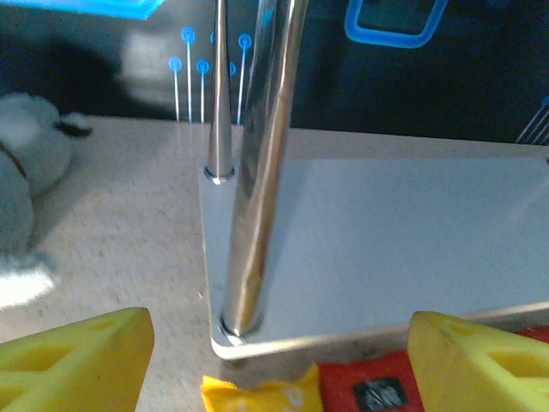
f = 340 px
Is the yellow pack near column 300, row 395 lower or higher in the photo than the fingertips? Lower.
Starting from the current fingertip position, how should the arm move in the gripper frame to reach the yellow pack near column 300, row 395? Right by 0.016m; down by 0.159m; forward by 0.085m.
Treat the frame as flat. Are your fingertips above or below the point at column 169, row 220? Below.
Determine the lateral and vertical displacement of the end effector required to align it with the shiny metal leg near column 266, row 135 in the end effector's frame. Left by 0.005m; up by 0.039m.
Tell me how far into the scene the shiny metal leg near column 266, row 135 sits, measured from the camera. Roughly 0.128m.
